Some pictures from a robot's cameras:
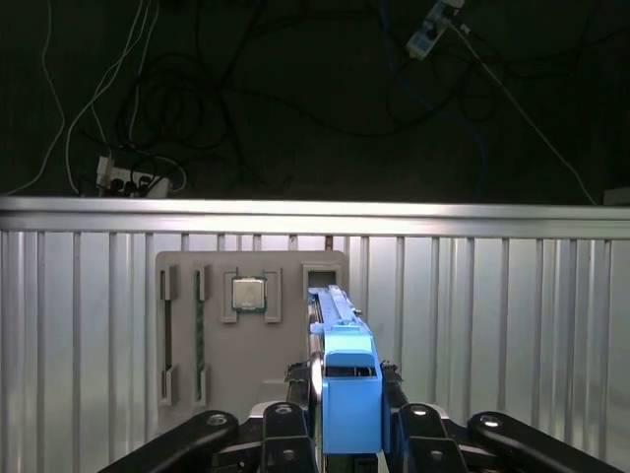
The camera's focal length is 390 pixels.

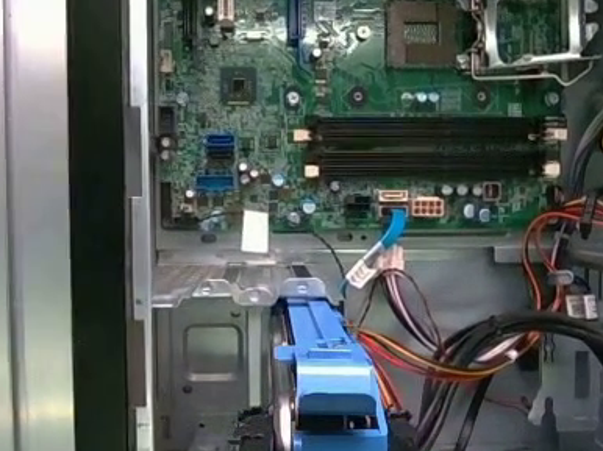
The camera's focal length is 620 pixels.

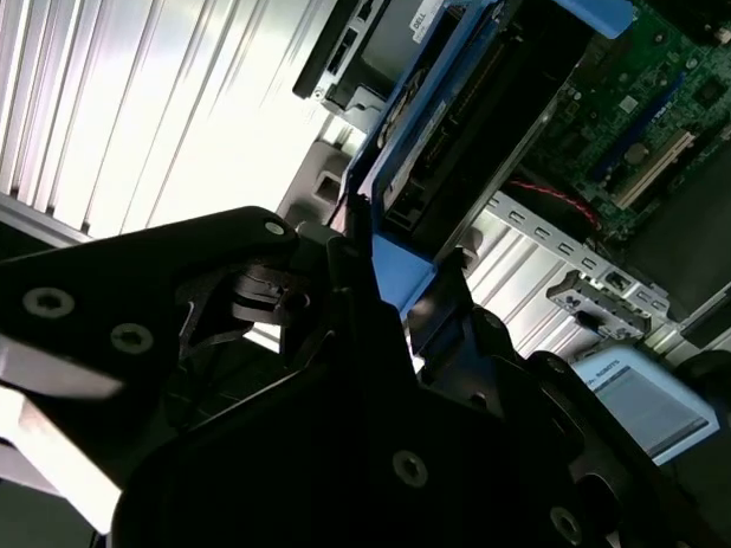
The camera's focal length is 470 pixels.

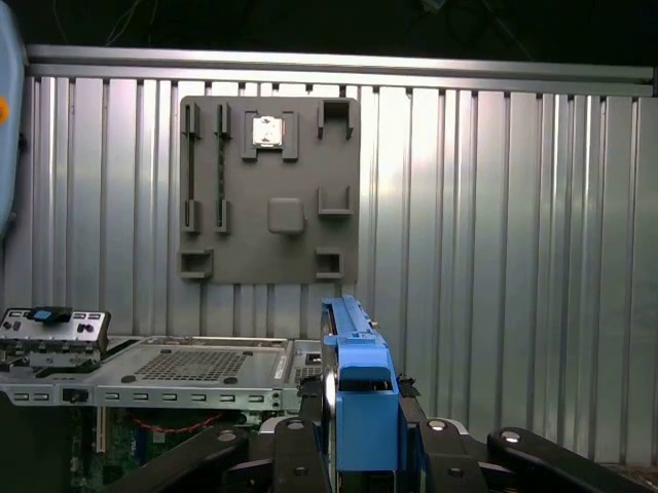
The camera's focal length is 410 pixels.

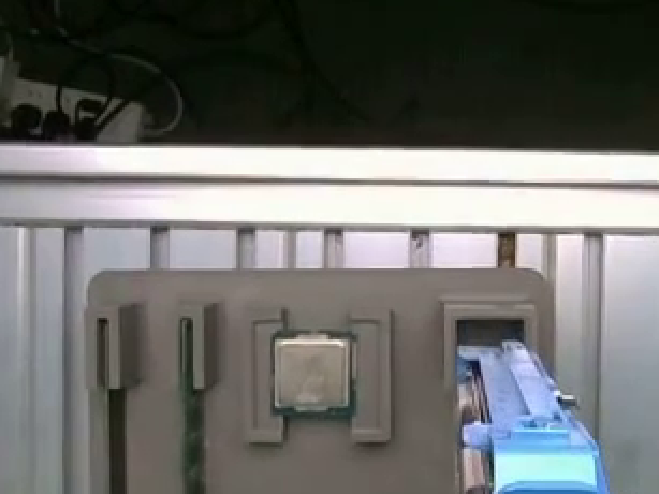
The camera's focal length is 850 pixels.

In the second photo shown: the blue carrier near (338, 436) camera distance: 13.7 cm
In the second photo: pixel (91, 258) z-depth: 21.0 cm
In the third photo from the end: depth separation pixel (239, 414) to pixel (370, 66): 21.1 cm
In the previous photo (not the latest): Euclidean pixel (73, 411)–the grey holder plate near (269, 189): 33.7 cm
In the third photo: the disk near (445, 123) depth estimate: 13.0 cm
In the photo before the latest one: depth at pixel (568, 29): 130.9 cm
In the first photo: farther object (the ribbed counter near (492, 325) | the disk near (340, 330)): The ribbed counter
